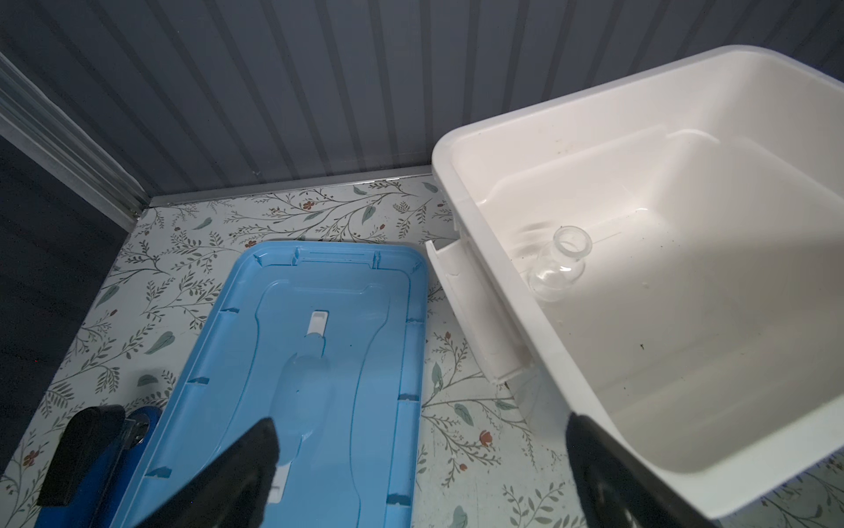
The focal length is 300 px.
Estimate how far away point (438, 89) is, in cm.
40.5
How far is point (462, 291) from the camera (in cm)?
19.3
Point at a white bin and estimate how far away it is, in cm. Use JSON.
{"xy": [690, 160], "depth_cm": 32.2}
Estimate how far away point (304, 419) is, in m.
0.285
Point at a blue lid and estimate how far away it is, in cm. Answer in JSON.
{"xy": [335, 382], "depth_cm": 30.1}
